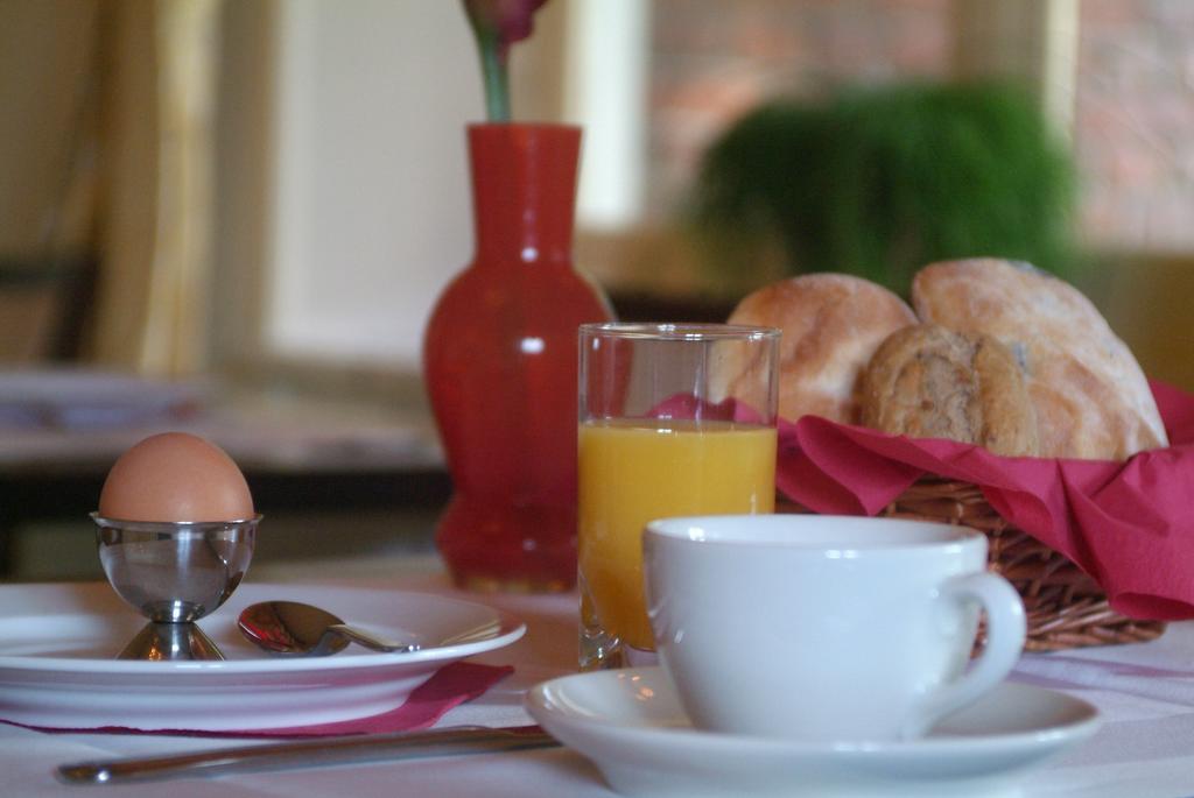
Q: Please compare the metal spoon on plate located at (306,630) and the crusty bread located at (1051,353) and say which is nearer to the camera.
A: the metal spoon on plate
Q: Which would the camera see as farther away: the wicker basket located at (1030,571) or the white coffee cup located at (826,621)?
A: the wicker basket
Q: Quick question, how long is the white coffee cup located at (826,621) in mm?
A: 98 mm
Q: How much length does the red vase located at (512,367) have in mm?
A: 191 mm
